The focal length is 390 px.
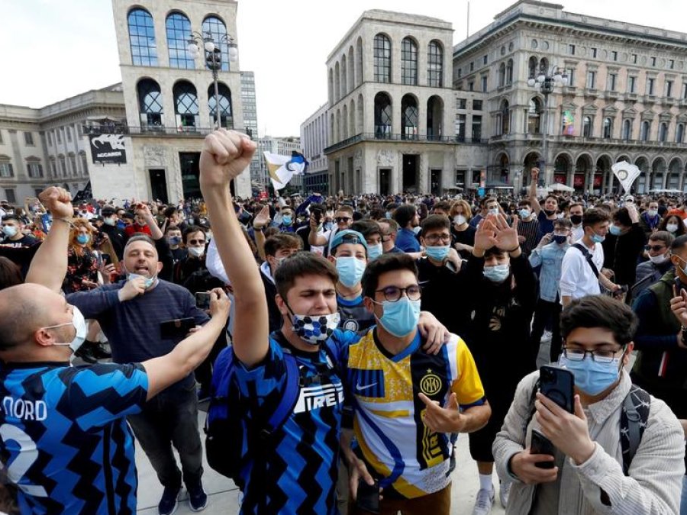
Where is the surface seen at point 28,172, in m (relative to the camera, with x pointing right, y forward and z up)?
(-43.93, 59.55, 12.07)

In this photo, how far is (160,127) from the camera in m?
34.7

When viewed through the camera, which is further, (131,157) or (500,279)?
(131,157)

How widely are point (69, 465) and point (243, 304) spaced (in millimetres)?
1066

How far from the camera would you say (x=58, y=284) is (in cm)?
256

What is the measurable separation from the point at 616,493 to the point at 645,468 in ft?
0.65

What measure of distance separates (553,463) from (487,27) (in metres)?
52.5

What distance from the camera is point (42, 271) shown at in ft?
8.25

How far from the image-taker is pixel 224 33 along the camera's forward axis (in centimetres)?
3524

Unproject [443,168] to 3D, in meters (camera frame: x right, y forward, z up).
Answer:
(11.50, 43.02, 10.18)

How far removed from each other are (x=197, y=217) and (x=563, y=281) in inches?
385

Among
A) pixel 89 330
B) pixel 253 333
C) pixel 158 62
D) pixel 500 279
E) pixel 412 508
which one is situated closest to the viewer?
pixel 253 333

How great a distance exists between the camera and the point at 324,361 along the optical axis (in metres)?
1.89

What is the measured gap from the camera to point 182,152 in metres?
35.8

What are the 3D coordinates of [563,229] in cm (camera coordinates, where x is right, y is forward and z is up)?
(299, 494, 38)

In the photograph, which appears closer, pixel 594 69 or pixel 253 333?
pixel 253 333

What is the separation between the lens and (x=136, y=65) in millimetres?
33661

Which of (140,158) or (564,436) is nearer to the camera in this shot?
(564,436)

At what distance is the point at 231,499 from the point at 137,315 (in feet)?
5.49

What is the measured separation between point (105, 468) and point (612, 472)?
82.7 inches

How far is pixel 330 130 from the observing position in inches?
2211

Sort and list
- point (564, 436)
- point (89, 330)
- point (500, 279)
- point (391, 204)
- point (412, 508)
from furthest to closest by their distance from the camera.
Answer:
point (391, 204)
point (89, 330)
point (500, 279)
point (412, 508)
point (564, 436)

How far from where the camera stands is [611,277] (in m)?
4.84
